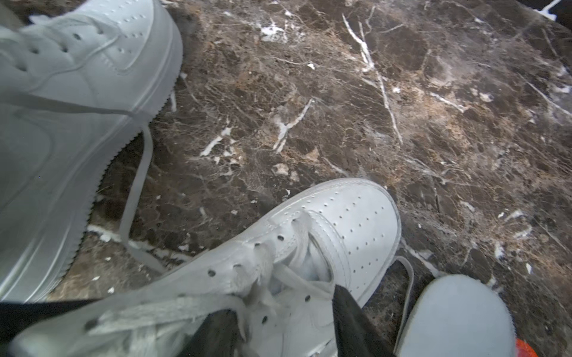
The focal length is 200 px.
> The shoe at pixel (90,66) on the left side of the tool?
yes
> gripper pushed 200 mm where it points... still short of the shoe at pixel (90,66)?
no
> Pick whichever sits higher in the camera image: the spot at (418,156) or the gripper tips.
the spot at (418,156)
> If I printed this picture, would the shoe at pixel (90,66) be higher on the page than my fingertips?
yes
